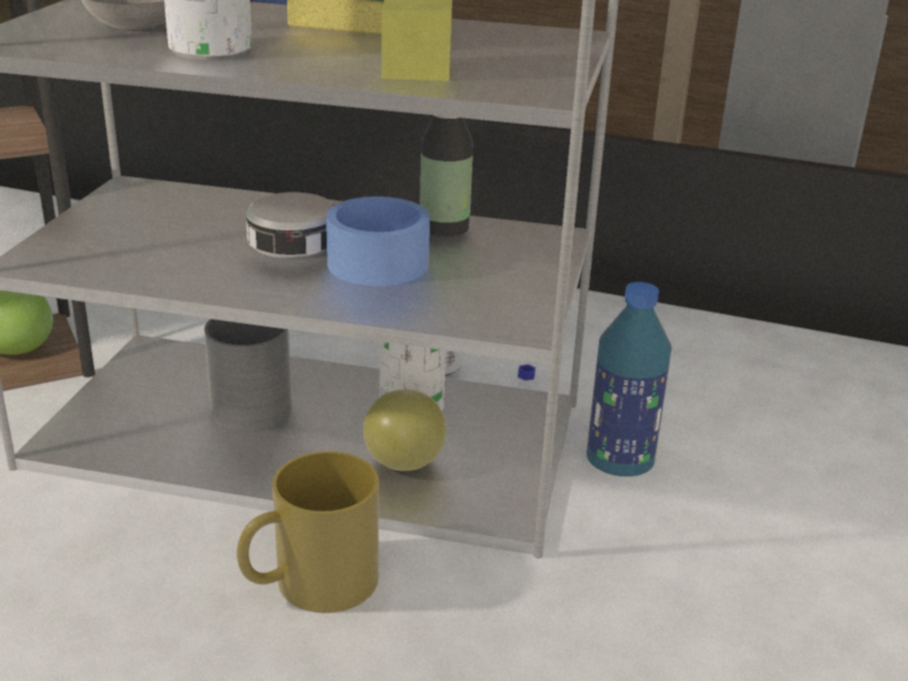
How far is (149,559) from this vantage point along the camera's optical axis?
942 mm

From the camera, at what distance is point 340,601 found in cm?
88.8

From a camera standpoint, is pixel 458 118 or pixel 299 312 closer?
pixel 299 312

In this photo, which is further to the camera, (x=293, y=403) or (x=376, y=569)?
(x=293, y=403)

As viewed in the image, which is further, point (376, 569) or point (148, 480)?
point (148, 480)

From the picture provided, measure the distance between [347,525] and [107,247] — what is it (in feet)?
1.20

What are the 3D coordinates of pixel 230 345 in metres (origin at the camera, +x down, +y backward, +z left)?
(0.005, -1.051, 0.216)

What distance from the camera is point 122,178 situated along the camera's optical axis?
1.17 metres

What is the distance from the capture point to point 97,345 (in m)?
1.27

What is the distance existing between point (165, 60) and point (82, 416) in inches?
16.65

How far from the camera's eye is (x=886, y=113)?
3.59 meters

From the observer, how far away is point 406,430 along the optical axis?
1.00m

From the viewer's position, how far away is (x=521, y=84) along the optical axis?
82.7cm

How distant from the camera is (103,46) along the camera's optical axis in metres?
0.88

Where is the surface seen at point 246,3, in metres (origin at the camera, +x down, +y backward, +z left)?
(-0.266, -0.859, 0.164)

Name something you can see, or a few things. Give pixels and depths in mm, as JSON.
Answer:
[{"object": "block", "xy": [416, 39], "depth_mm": 814}]

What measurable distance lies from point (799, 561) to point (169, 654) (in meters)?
0.55

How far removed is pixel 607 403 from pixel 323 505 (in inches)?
11.53
